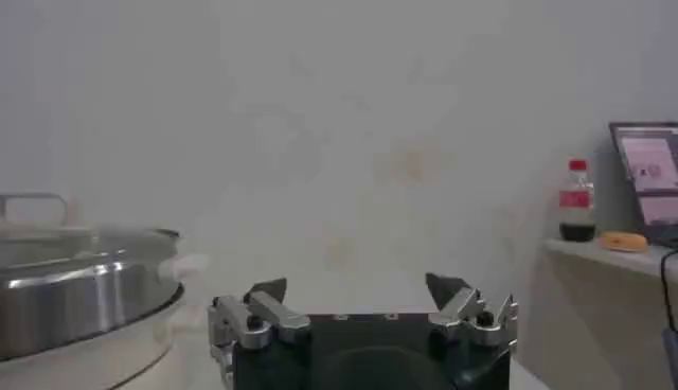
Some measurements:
**Where along the depth axis is the point at (348, 306), counting from the camera?**
0.71 metres

**What's the z-distance of the point at (644, 89) from the camera?**
0.78 metres

**The point at (612, 155) closer than 0.47 metres to the lens? Return a boolean.**
false

**which of the point at (609, 145) and the point at (309, 122) does the camera see from farther away**
the point at (609, 145)

**Compute the depth of the point at (461, 156) in camera coordinates.**
0.73 metres

**Depth estimate for the point at (547, 137), please.**
0.76 metres

**Next, the distance between the point at (609, 145) and the point at (644, 89).**
0.15 metres

